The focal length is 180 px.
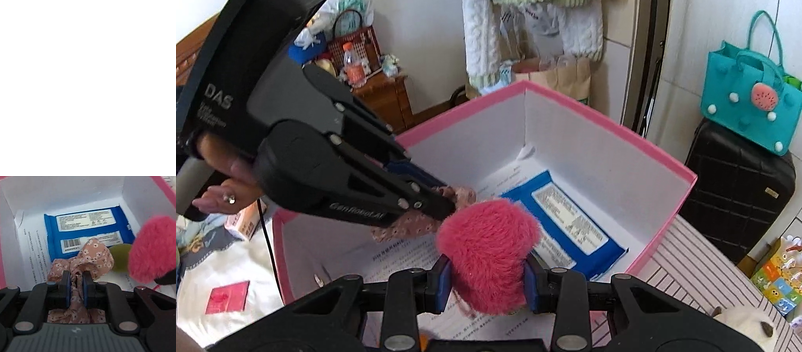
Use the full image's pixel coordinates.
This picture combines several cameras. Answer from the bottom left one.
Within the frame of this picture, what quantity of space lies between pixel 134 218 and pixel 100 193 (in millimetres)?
68

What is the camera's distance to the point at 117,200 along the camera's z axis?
0.934 feet

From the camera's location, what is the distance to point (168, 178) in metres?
0.330

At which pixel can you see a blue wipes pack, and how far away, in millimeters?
[88, 229], 252 millimeters

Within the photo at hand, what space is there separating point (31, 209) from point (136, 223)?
0.550 ft

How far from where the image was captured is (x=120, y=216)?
0.876 feet

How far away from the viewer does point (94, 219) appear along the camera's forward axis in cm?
26.1

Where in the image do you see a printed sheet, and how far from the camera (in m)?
(36, 251), 0.247 m

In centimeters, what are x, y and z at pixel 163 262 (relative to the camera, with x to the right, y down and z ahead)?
(5.5, 0.1, 12.2)

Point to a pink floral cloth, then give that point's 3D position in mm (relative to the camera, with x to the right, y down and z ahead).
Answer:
(93, 256), at (5, -7, 157)

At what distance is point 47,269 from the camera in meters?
0.238

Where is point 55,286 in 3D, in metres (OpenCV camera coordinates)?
(-0.020, 0.015, 0.110)

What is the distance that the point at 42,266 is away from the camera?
23.9cm

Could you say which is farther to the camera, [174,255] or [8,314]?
[174,255]

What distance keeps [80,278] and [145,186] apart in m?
0.161

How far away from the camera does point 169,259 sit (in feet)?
0.393

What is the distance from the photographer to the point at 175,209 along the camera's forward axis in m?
0.179

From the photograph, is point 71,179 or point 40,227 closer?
point 71,179

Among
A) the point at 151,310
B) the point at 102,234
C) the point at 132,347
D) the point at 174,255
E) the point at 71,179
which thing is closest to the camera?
the point at 132,347

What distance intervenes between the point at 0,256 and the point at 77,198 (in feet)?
0.538
